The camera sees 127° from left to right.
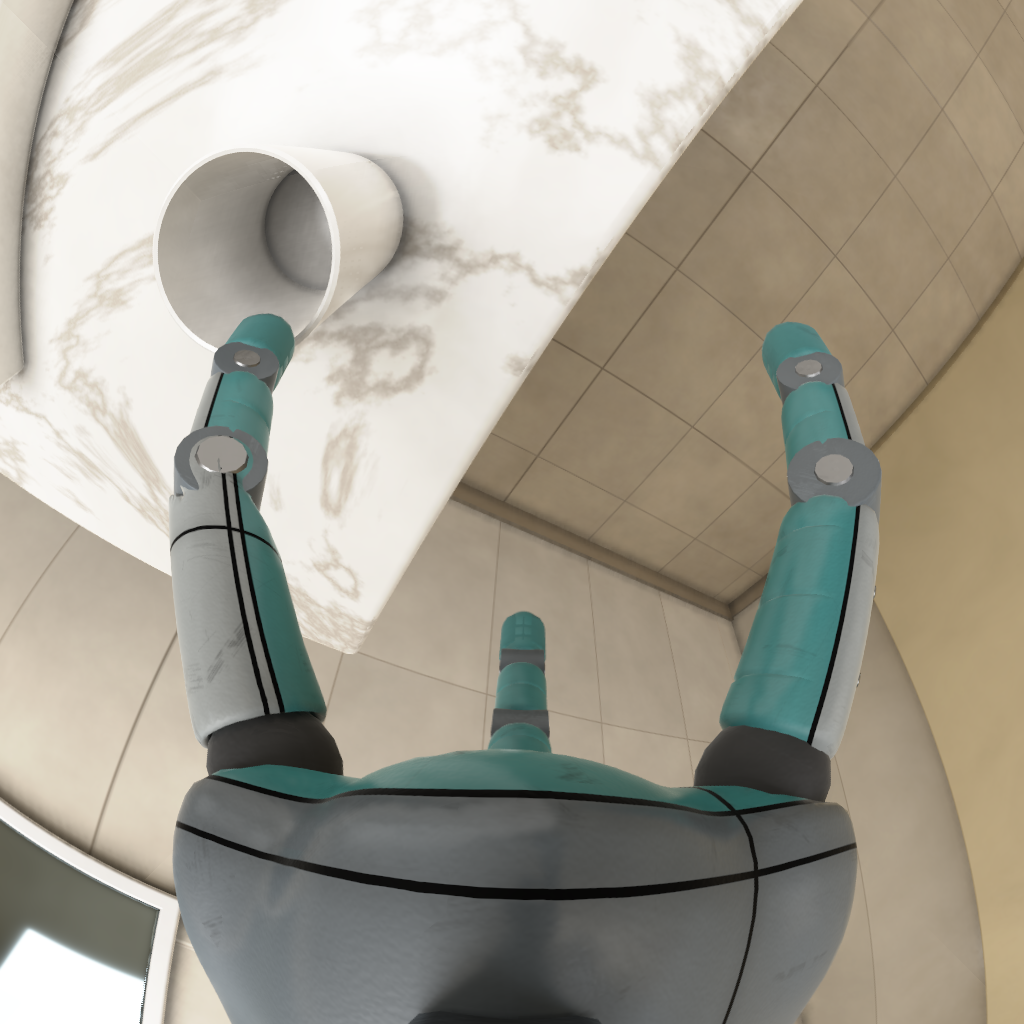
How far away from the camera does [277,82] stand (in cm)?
11.7

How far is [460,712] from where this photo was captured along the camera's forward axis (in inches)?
32.76

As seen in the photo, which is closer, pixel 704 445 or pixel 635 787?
pixel 635 787

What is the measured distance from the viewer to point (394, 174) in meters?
0.152

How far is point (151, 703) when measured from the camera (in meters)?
0.528

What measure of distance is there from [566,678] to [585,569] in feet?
1.299

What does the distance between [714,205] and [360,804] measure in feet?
3.599

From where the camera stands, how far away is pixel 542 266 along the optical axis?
0.179m

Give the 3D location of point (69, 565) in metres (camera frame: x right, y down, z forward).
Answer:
(-0.805, 0.097, 0.559)

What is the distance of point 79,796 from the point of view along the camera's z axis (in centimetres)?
36.0

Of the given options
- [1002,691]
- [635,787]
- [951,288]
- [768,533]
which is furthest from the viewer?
[768,533]

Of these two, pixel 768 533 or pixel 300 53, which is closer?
pixel 300 53

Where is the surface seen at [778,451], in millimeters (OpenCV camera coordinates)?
(769, -175, 1169)

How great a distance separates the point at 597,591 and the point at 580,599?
8.6 cm

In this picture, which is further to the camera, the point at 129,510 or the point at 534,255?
the point at 129,510

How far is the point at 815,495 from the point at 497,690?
122mm

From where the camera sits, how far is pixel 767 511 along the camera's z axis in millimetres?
1317

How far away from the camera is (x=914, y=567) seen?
877 millimetres

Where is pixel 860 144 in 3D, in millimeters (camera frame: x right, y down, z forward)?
(796, -840, 590)

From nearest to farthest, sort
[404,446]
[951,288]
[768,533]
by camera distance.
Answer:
[404,446] → [951,288] → [768,533]

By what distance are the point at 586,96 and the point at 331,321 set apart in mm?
153

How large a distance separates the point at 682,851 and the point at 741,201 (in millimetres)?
1116

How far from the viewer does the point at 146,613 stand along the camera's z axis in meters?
0.613
